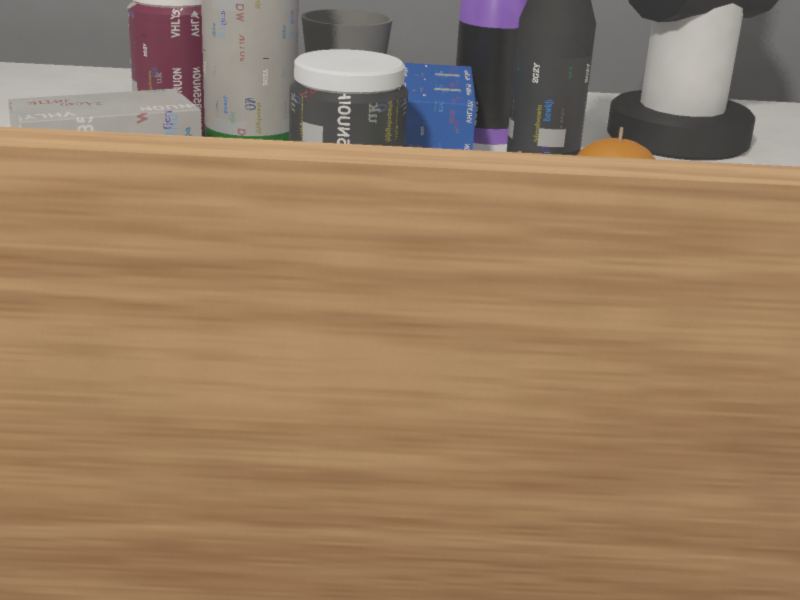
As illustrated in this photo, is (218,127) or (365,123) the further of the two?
(218,127)

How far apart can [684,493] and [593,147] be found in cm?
46.6

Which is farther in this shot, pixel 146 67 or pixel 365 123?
pixel 146 67

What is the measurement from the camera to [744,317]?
0.337 meters

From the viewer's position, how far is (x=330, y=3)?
4.305 feet

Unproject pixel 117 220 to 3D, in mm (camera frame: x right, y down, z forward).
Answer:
(-86, -24, 325)

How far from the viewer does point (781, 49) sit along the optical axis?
1.333m

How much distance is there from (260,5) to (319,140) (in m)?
0.141

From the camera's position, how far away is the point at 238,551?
377 mm

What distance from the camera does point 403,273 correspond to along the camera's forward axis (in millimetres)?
332

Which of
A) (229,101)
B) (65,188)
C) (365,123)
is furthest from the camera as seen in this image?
(229,101)

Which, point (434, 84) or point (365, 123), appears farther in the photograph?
point (434, 84)

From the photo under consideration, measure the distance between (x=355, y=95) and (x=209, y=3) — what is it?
171 millimetres

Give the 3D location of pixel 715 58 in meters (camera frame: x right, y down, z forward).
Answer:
(0.289, -0.221, 0.974)

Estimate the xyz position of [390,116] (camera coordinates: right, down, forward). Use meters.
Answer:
(-0.007, -0.127, 0.738)

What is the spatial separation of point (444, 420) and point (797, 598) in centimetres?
14.9

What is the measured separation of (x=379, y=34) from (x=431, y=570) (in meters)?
0.682

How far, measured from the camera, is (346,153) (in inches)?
12.82

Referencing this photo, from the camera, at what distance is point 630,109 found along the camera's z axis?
3.302 feet

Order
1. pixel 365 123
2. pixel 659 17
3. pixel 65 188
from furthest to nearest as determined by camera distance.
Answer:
pixel 659 17, pixel 365 123, pixel 65 188

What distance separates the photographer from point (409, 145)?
0.859 meters

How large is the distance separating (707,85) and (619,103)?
0.085m

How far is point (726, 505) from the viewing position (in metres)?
0.368
